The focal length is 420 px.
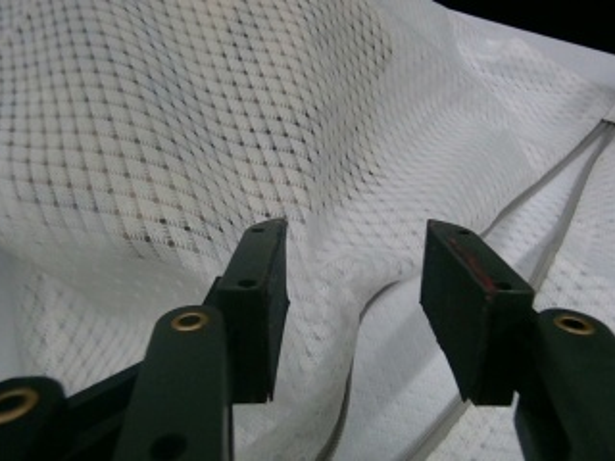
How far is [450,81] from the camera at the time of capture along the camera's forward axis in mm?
285

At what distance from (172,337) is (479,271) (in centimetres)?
5.6

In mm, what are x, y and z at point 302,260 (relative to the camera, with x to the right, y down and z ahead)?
(-2, 14, 191)

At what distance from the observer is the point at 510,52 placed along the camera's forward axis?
0.33 m

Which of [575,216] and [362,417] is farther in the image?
[575,216]

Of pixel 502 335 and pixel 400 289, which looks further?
pixel 400 289

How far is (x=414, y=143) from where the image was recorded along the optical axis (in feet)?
0.84

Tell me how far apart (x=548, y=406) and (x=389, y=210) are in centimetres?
16.1

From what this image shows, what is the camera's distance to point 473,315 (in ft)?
0.25

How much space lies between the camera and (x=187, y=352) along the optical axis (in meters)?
0.06

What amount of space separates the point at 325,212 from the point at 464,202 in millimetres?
76

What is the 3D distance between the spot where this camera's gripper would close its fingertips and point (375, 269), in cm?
8.1

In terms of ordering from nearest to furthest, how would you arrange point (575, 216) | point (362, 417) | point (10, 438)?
1. point (10, 438)
2. point (362, 417)
3. point (575, 216)

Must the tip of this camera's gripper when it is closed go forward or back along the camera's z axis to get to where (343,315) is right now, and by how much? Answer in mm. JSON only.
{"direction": "forward", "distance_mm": 62}

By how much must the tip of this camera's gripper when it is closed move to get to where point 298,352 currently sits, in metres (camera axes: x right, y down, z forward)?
(-0.015, 0.041, 0.051)

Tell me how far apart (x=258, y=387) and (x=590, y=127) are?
28.6 cm

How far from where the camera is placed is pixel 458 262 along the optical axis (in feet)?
0.27

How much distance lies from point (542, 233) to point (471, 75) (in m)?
0.15

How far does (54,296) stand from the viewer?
180 mm

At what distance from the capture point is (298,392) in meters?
0.15

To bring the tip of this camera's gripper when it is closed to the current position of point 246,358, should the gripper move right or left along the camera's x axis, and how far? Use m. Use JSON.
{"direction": "left", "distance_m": 0.023}

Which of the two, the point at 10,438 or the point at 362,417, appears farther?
the point at 362,417

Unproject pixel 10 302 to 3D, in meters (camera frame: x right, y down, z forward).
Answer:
(-0.127, 0.031, 0.180)

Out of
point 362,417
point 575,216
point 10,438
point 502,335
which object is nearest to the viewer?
point 10,438

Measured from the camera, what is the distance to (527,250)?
202mm

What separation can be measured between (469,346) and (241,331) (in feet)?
0.14

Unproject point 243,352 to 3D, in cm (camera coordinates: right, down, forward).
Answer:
(-1.2, 2.3, 7.8)
